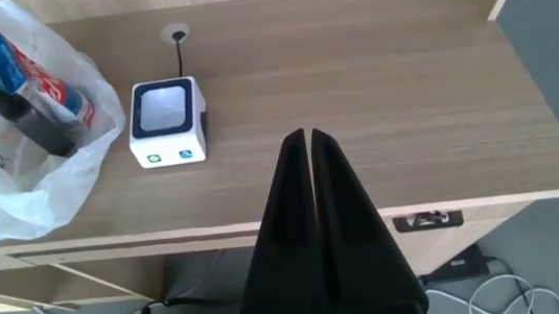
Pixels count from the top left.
Please determine how far apart the surface at (356,40) and the bag located at (17,150) are. I need it in centimetres. Answer in JSON. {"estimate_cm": 59.0}
Which is at a greater distance from the camera, the surface at (356,40) or the surface at (480,149)? Answer in JSON. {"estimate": "surface at (356,40)"}
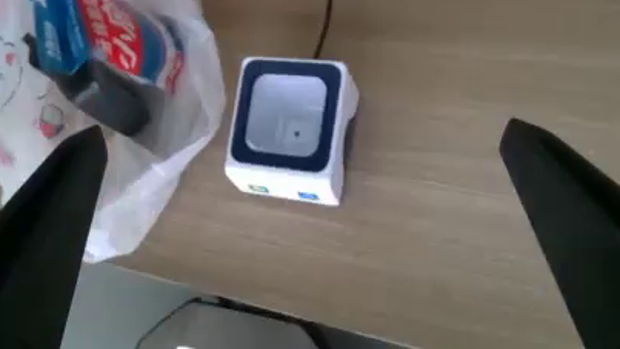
Please determine how far apart the surface at (108,2) and the scanner located at (293,129) are. I need it in centimetres. Answer in JSON. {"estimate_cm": 21.8}
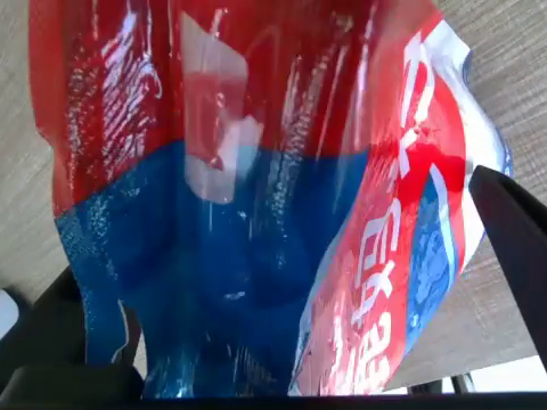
Please determine how far apart the surface at (546,54) and the surface at (45,249) are. I need it in centimetres. Answer in JSON. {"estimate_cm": 33.7}
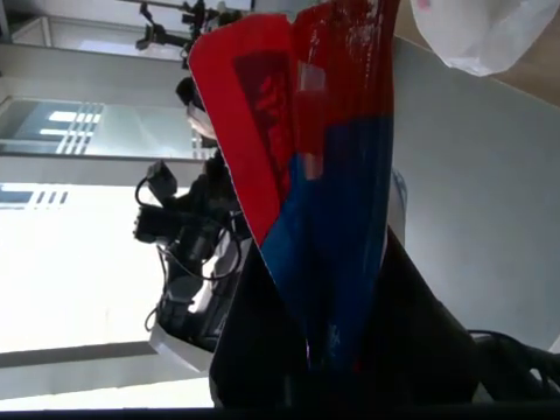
Please determine how far apart the surface at (483,231) and the surface at (512,314) are. I need it in centimetres. Answer in JSON. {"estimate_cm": 30.4}
